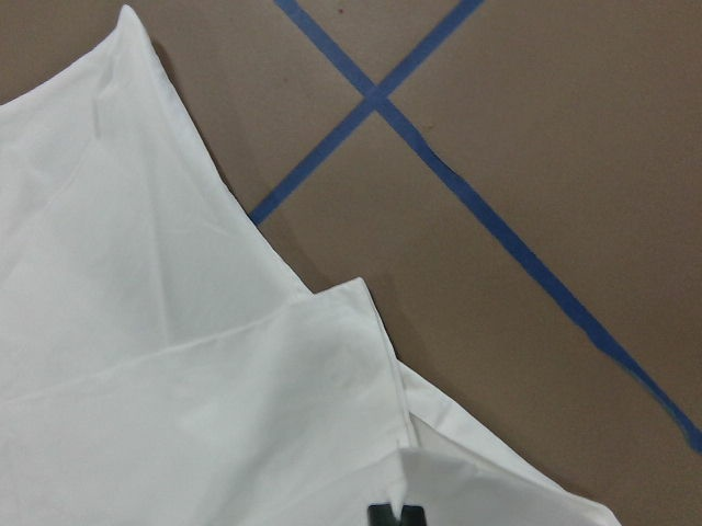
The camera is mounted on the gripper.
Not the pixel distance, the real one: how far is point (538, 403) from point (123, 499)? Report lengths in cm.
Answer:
The distance is about 27.7 centimetres.
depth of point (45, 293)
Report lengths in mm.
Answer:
Estimated at 368 millimetres.
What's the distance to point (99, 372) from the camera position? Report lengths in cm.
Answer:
It's 35.2 centimetres away.
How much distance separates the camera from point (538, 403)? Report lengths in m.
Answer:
Point (538, 403) sits about 0.281 metres away.
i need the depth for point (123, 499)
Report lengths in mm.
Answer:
I'd estimate 342 millimetres.
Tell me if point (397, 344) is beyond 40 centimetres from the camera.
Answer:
No
